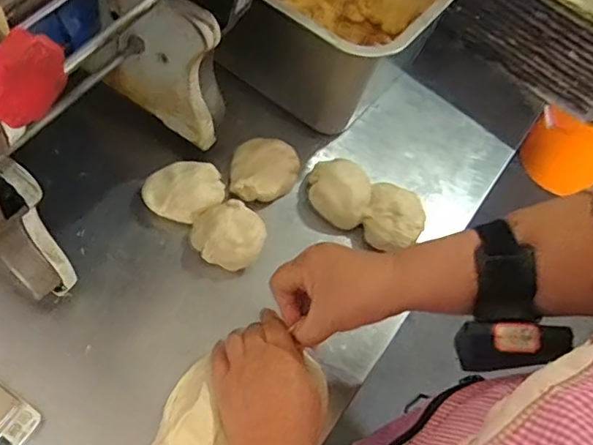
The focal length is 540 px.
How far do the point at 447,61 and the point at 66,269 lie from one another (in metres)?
0.592

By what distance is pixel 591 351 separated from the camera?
0.293 meters

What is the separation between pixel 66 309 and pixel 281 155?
0.281 metres

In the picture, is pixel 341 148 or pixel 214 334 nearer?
pixel 214 334

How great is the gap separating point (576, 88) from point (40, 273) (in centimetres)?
65.8

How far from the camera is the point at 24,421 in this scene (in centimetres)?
43.5

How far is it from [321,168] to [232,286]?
0.164 meters

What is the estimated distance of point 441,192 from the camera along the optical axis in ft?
2.254

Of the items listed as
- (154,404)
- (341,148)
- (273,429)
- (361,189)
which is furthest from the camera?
(341,148)

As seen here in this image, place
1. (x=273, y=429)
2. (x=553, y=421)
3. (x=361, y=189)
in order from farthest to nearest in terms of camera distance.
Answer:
1. (x=361, y=189)
2. (x=273, y=429)
3. (x=553, y=421)

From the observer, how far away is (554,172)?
5.650ft

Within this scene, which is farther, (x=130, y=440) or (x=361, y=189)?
(x=361, y=189)

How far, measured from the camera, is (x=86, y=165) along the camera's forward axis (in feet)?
1.891

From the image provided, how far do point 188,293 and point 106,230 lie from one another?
10.9cm

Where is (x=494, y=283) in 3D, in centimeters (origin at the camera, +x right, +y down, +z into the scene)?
(13.5, 4.4, 39.8)

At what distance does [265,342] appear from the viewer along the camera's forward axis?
1.459 ft

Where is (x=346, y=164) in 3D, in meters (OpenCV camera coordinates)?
(0.050, -0.061, 0.600)

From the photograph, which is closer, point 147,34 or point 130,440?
point 130,440

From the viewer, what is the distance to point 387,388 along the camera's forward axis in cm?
125.8

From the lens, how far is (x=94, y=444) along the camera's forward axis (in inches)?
17.39

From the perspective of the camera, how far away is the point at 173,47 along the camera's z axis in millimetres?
504

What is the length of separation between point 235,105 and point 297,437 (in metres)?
0.409

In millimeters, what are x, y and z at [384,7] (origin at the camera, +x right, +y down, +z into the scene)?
(92, -235, 633)
